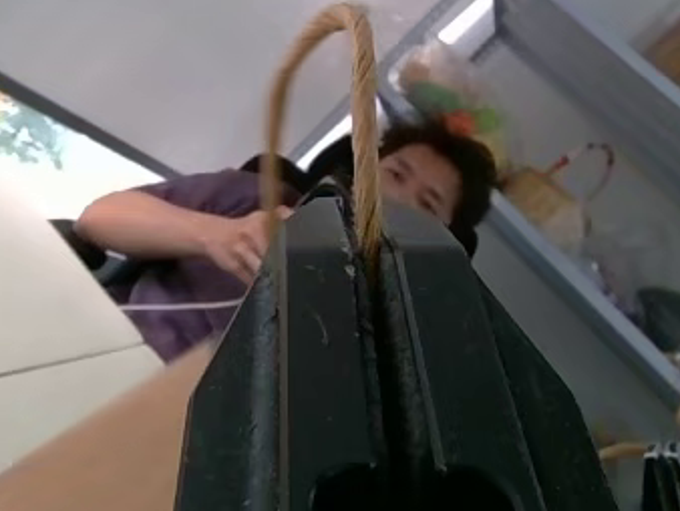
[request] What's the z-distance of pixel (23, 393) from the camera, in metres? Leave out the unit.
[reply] 0.478
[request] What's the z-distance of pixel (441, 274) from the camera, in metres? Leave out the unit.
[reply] 0.075
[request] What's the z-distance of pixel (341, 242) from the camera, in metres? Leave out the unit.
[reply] 0.081
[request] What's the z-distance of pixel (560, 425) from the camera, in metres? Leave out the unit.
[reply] 0.066
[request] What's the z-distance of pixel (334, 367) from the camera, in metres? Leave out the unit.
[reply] 0.065
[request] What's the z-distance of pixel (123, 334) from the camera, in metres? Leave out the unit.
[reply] 0.702
